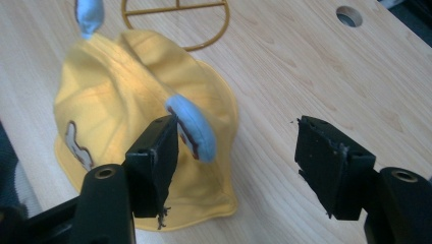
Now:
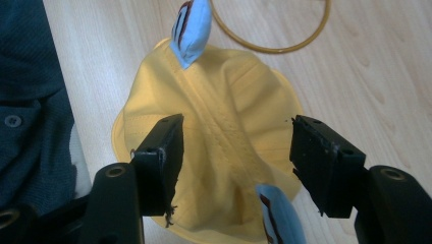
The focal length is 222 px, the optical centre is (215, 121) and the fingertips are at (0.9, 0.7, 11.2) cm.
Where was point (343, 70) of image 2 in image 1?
[255, 50]
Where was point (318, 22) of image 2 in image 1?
[223, 21]
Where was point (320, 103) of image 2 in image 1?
[244, 78]
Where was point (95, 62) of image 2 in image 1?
[29, 93]
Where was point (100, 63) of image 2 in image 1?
[34, 92]
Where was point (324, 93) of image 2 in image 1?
[245, 70]
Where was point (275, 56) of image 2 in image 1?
[195, 51]
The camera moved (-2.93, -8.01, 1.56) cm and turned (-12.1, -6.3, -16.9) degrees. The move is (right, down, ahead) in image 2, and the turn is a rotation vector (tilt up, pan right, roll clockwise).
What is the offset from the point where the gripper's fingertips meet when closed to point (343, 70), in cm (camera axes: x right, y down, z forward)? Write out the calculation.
Same point in image 1: (255, 50)
Lens distortion: small
With the camera's turn undone = (255, 50) rotated by (12.1, 6.3, 16.9) degrees = (315, 12)
Shift in y = 12 - 70 = -58 px
Pixels from centre = 12 - 121 = -109 px
Depth = (focal length * move down - pixels from centre * move ahead) / shift = (222 * (-8.01) - (-109) * 1.56) / (-58) = (-1778.22 - (-170.04)) / (-58) = -1608.18 / (-58) = 27.7 cm
Right of the camera ≈ 16.1 cm
Down from the camera ≈ -6.5 cm
From the fingertips = (right, down, depth) - fingertips = (16.1, -6.5, 27.7) - (0.9, 0.7, 11.2) = (15.2, -7.2, 16.5) cm
Would the fingertips close on that exact spot? no
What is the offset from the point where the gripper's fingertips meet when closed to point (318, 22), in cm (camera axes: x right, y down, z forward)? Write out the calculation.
Same point in image 1: (223, 21)
Lens distortion: small
With the camera's turn undone = (223, 21) rotated by (12.1, 6.3, 16.9) degrees = (291, -32)
Shift in y = -32 - 22 = -54 px
Pixels from centre = -32 - 121 = -153 px
Depth = (focal length * move down - pixels from centre * move ahead) / shift = (222 * (-8.01) - (-153) * 1.56) / (-54) = (-1778.22 - (-238.68)) / (-54) = -1539.54 / (-54) = 28.5 cm
Right of the camera = (x - centre x) * depth / focal length = (318 - 215) * 28.5 / 222 = 13.2 cm
Down from the camera = (y - centre y) * depth / focal length = (22 - 121) * 28.5 / 222 = -12.7 cm
From the fingertips = (right, down, depth) - fingertips = (13.2, -12.7, 28.5) - (0.9, 0.7, 11.2) = (12.3, -13.4, 17.3) cm
Would the fingertips close on that exact spot? no
